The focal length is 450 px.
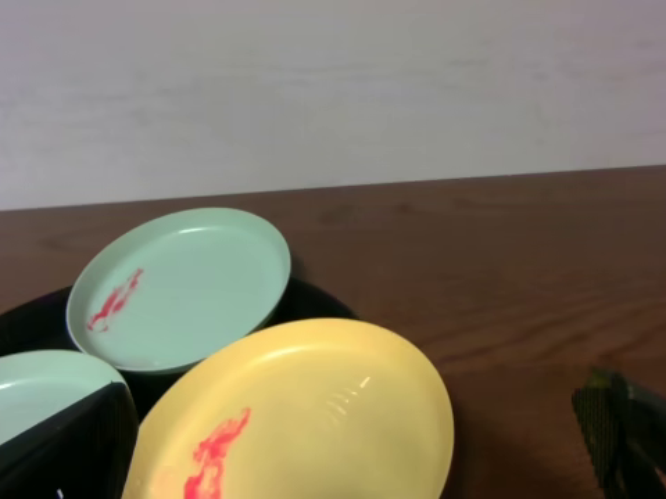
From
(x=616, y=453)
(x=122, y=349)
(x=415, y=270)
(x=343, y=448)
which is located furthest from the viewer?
(x=415, y=270)

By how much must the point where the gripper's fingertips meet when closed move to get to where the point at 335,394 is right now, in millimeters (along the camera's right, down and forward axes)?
(-1, 58, 192)

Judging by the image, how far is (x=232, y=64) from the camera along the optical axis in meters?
0.527

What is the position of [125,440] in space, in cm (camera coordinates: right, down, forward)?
(-4.3, 3.9, 9.3)

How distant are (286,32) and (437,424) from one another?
17.64 inches

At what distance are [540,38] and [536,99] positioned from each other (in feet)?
0.232

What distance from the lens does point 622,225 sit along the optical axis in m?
0.468

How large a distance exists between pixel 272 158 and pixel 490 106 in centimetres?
28.3

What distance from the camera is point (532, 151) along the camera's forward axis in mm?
587

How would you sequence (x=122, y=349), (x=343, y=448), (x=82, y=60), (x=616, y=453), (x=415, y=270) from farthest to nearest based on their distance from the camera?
(x=82, y=60)
(x=415, y=270)
(x=122, y=349)
(x=343, y=448)
(x=616, y=453)

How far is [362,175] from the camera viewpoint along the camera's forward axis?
600mm

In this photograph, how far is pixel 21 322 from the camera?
374 mm

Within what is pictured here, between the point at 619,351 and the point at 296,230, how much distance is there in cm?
32.7

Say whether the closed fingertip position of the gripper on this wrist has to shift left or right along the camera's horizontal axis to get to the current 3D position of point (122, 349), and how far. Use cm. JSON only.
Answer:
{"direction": "left", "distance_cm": 16.2}

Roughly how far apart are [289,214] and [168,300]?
20.1cm

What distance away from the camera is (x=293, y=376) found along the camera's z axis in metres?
0.301

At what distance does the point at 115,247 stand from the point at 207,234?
81mm

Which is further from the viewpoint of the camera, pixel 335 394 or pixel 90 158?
pixel 90 158

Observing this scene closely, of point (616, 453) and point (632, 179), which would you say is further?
point (632, 179)

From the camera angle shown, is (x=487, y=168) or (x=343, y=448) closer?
(x=343, y=448)

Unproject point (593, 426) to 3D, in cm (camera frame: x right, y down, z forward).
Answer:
(5.3, 3.6, 9.0)

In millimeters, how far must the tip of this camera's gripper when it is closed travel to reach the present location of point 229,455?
197

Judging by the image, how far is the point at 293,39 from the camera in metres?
0.514

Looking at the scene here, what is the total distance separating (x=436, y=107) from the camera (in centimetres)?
55.5

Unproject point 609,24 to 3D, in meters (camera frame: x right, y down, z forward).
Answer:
(0.322, -0.262, 0.510)

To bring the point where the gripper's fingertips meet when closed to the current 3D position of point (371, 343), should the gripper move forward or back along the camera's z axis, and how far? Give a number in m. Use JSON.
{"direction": "forward", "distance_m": 0.202}

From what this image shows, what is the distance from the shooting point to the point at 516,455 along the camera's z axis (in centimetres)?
26.0
